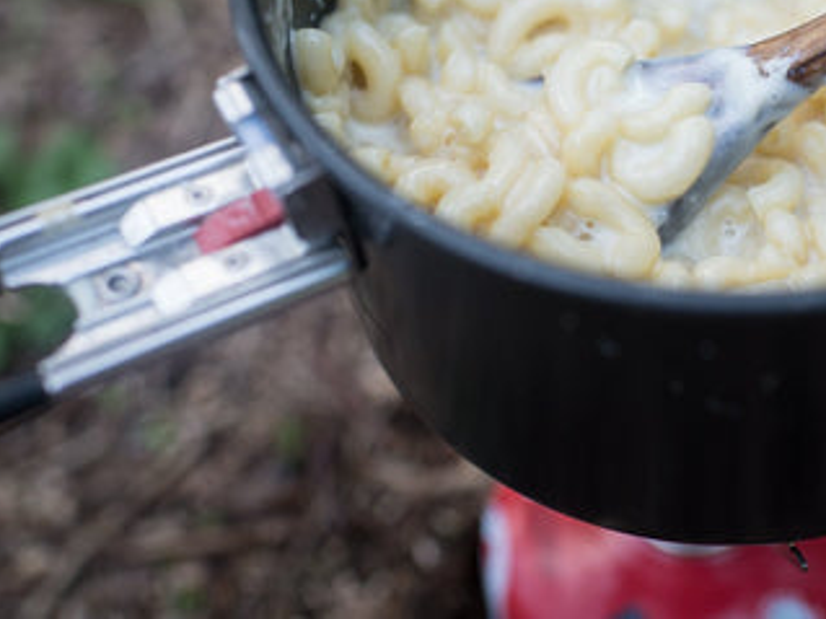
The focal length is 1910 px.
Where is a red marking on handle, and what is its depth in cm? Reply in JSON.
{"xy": [239, 221], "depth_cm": 31.7}
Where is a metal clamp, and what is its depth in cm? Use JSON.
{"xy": [177, 244], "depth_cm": 31.9}
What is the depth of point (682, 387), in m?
0.296
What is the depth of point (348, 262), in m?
0.320
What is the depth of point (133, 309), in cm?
31.1
